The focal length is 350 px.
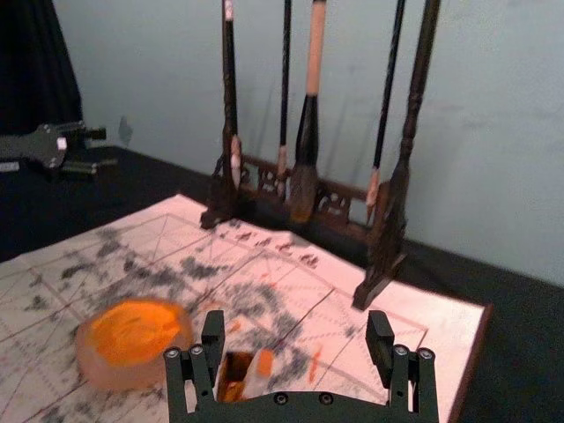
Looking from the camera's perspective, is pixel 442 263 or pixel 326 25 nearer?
pixel 442 263

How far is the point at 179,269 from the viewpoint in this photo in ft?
1.351

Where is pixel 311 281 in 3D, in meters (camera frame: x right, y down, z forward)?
(0.035, 0.078, 0.385)

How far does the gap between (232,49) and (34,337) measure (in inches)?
14.36

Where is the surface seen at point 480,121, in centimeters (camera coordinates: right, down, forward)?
(22.8, -10.3, 39.1)

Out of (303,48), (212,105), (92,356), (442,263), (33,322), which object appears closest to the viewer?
(92,356)

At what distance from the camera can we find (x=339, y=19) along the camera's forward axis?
1.476 ft

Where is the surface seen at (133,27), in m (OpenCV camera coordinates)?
(-0.301, -0.379, 0.708)

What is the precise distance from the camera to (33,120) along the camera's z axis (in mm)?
911

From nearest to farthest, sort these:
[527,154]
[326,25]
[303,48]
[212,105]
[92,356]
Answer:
[92,356]
[527,154]
[326,25]
[303,48]
[212,105]

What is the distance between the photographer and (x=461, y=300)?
35.7 centimetres

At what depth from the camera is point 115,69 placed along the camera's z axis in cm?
79.1

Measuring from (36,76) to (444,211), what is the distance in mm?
960

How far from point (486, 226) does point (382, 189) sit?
0.173 metres

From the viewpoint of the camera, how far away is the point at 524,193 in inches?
15.19

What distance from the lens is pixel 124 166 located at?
0.738m

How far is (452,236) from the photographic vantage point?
1.468 ft

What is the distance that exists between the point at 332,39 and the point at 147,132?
0.500m

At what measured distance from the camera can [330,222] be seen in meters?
0.401

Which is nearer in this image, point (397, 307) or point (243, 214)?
point (397, 307)

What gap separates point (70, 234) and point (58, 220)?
0.056m

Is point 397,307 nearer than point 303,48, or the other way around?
point 397,307

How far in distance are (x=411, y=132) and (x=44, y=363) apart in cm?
37.2
